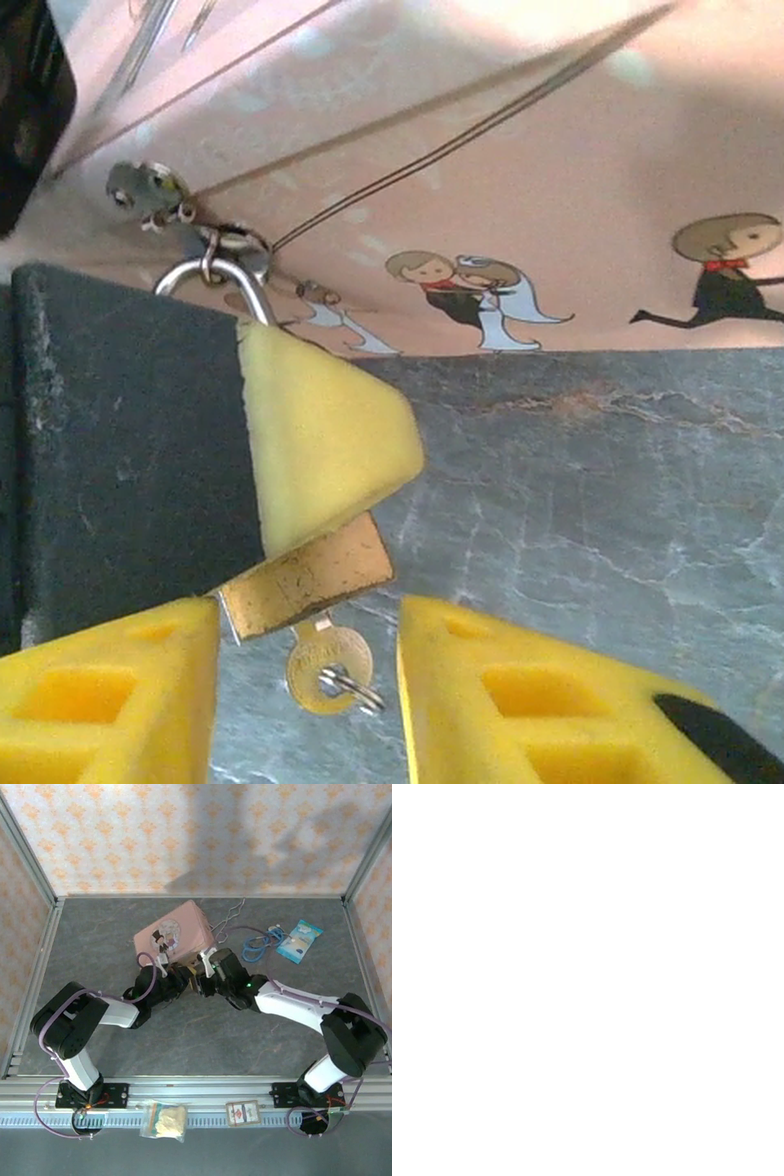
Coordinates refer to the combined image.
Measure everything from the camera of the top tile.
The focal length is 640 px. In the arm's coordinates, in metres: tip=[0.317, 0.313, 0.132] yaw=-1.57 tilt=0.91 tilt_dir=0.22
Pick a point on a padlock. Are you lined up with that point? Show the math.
Padlock: at (308, 579)
Going straight down, the gripper lands at: (329, 631)
Gap right in the picture ~ -0.003 m
Gap up in the picture ~ 0.008 m
Picture right, in the arm's axes = (cos(yaw), sin(yaw)) = (cos(-1.57), sin(-1.57)) = (0.001, -1.000)
Picture up, in the arm's axes = (-sin(yaw), cos(yaw)) = (1.000, 0.001)
Move = gap right * picture right + gap up * picture up = -0.003 * (0.001, -1.000) + 0.008 * (1.000, 0.001) = (0.008, 0.003) m
Goal = tip + move = (0.317, 0.313) + (0.008, 0.003) = (0.325, 0.316) m
Distance to move = sqrt(0.008**2 + 0.003**2) = 0.009 m
Lined up (within 0.02 m)? 0.009 < 0.02, so yes
